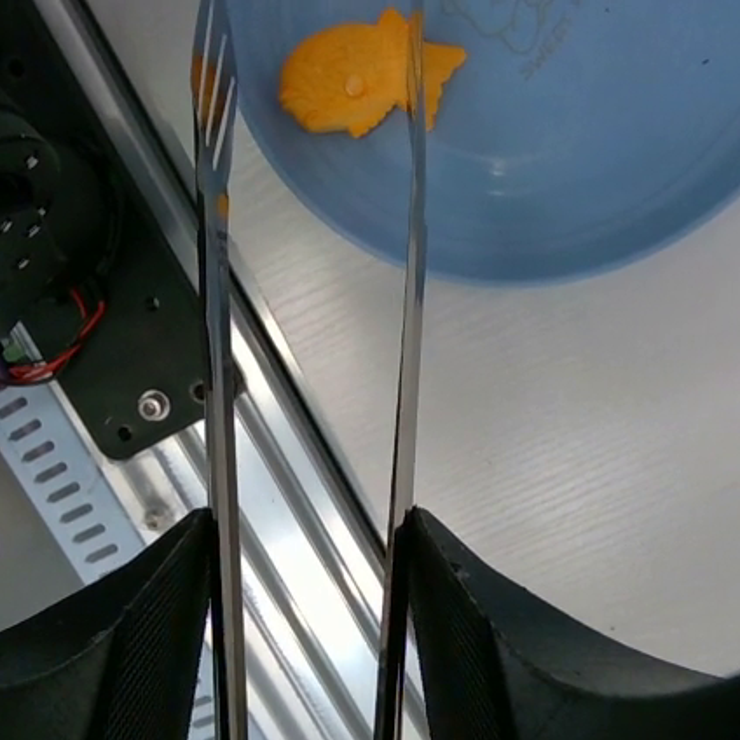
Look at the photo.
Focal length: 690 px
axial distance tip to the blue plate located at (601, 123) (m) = 0.147
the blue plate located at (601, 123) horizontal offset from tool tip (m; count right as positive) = 0.098
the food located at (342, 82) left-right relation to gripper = right
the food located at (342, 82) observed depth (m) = 0.227
